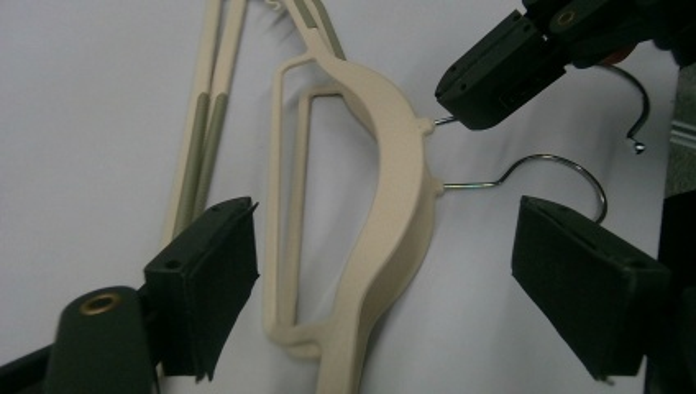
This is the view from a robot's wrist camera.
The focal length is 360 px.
What's the range from the camera to the spot at pixel column 580, row 40? Roughly 10.8 centimetres
Do you think the spot at pixel column 260, row 123 or the spot at pixel column 33, row 38 is closer to the camera? The spot at pixel column 260, row 123
Do you think the spot at pixel column 598, row 238 or the spot at pixel column 498, row 247 is closer to the camera? The spot at pixel column 598, row 238
Which of these two is further from the camera: the spot at pixel column 618, row 248, the spot at pixel column 51, row 171? The spot at pixel column 51, row 171
I'm wondering how far the spot at pixel column 260, row 123 is from the spot at pixel column 580, row 40. Roughly 15.6 centimetres
How far do you reckon the spot at pixel column 618, row 248 is from the spot at pixel column 51, row 171? Roughly 24.8 centimetres
